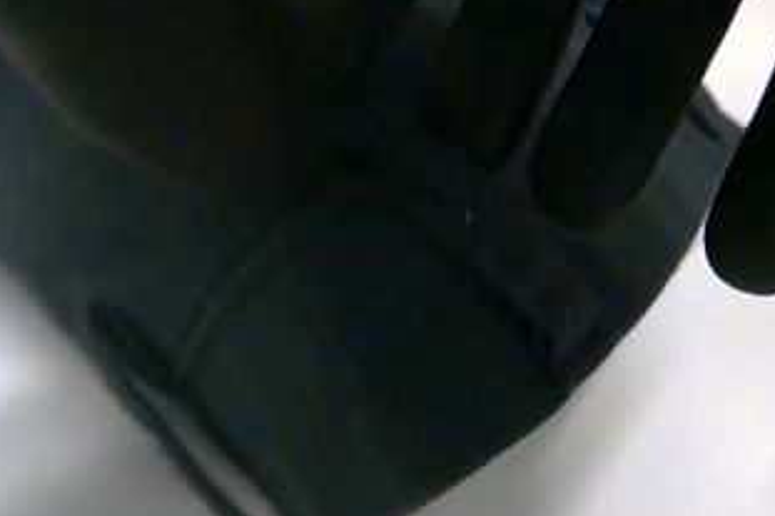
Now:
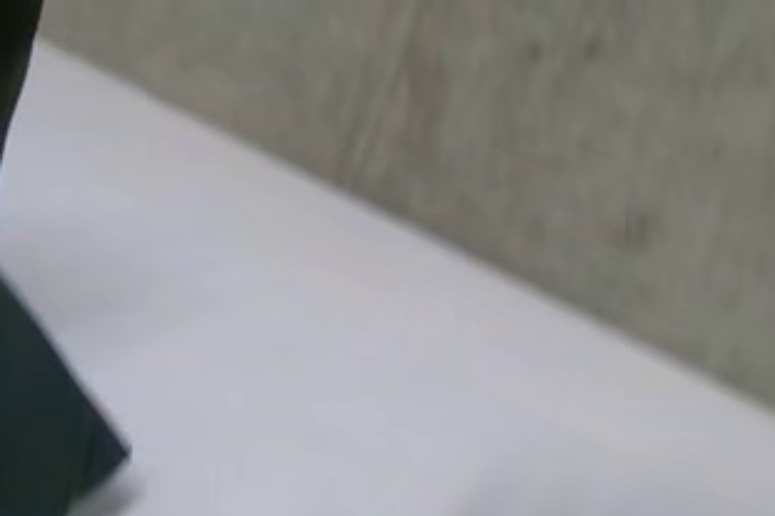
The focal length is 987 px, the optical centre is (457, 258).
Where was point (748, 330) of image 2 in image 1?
out of view
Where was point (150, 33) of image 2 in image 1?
out of view
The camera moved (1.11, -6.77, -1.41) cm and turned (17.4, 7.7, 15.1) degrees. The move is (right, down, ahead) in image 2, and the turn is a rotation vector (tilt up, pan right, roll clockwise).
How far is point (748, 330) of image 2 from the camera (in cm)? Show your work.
Match in image 1: out of view, so can't triangulate
Depth by eye ≈ 64.6 cm
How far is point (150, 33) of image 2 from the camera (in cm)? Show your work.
Match in image 1: out of view, so can't triangulate
Depth by eye ≈ 77.5 cm
